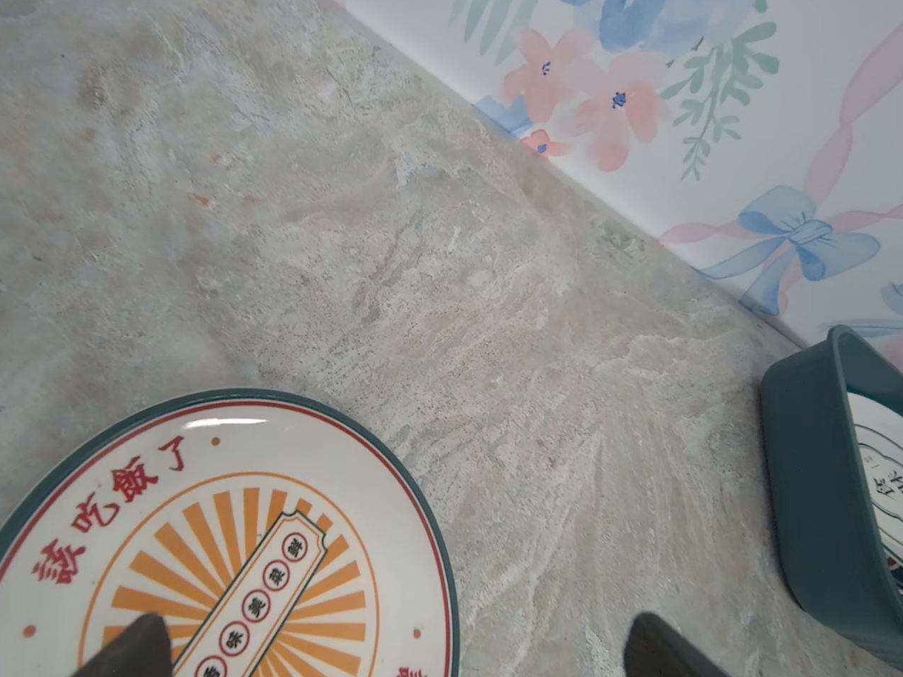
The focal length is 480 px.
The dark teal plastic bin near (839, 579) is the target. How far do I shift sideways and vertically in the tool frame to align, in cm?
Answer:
Move the gripper 30.3 centimetres to the right and 18.9 centimetres down.
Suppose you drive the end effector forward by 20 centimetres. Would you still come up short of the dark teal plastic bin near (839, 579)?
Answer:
no
